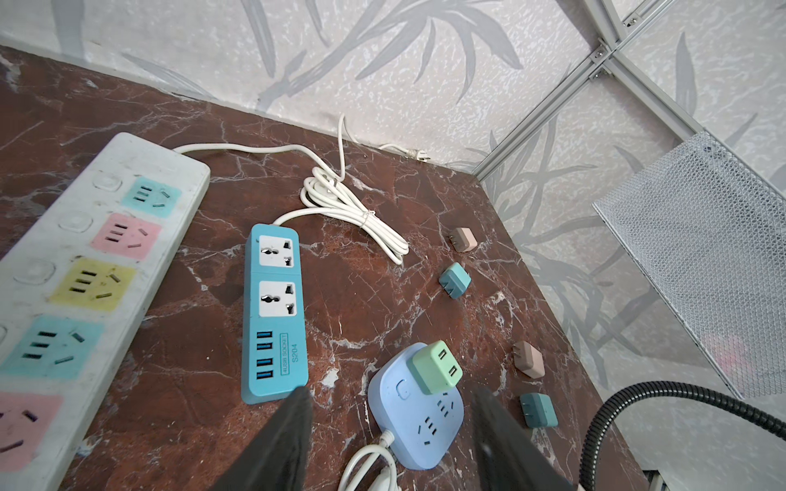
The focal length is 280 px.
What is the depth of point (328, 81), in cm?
46.1
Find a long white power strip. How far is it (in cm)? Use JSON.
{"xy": [83, 270], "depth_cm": 20.0}
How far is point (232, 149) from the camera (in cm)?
36.4
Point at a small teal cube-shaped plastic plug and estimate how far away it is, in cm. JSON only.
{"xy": [536, 403], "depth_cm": 41.0}
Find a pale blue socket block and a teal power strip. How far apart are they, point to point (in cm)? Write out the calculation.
Pale blue socket block: pixel (151, 197), depth ≈ 25.0 cm
Teal power strip: pixel (274, 321), depth ≈ 25.6 cm
Difference in the image plane ≈ 15.3 cm
Depth difference = 25.6 − 25.0 = 0.6 cm
Total distance = √(difference in the image plane² + depth difference²) = √(15.3² + 0.6²) = 15.3 cm
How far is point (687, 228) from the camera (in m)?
0.511
